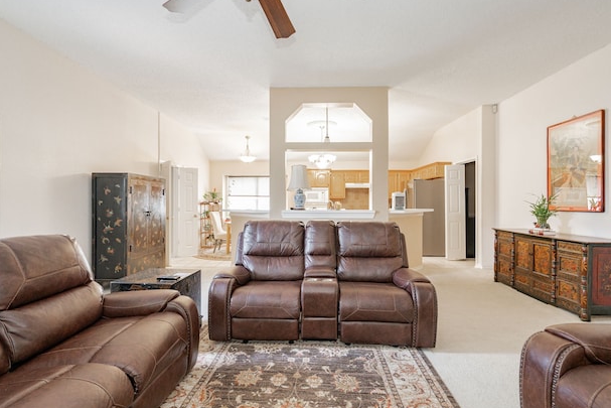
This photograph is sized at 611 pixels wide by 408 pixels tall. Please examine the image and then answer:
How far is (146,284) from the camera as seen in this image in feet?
8.15

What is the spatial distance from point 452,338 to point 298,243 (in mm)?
1633

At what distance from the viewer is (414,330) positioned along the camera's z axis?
98.0 inches

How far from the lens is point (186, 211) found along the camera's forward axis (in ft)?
23.4

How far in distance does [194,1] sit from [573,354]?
2.78m

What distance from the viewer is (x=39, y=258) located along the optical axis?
67.7 inches

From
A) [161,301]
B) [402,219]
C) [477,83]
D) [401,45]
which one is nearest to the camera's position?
[161,301]

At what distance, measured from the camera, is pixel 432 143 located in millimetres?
8068

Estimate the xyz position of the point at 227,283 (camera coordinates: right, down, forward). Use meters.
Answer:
(-0.65, 0.67, 2.60)

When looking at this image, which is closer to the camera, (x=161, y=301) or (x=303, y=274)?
(x=161, y=301)

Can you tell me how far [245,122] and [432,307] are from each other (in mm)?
5463

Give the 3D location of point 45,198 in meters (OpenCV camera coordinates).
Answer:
(-2.97, -0.06, 3.55)

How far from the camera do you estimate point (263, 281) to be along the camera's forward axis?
2944 millimetres

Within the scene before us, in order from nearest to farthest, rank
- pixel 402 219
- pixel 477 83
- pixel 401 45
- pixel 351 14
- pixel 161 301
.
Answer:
pixel 161 301
pixel 351 14
pixel 401 45
pixel 477 83
pixel 402 219

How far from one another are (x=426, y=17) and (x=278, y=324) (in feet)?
10.1

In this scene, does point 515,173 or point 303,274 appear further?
point 515,173

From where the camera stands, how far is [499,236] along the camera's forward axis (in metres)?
4.76

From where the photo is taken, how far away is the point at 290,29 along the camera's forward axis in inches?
87.9

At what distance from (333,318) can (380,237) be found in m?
0.99

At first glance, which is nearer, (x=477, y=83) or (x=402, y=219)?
(x=477, y=83)

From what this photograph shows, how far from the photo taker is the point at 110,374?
130cm

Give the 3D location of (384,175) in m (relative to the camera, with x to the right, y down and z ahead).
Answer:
(1.19, -0.43, 4.71)

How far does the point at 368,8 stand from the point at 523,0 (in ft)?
4.29
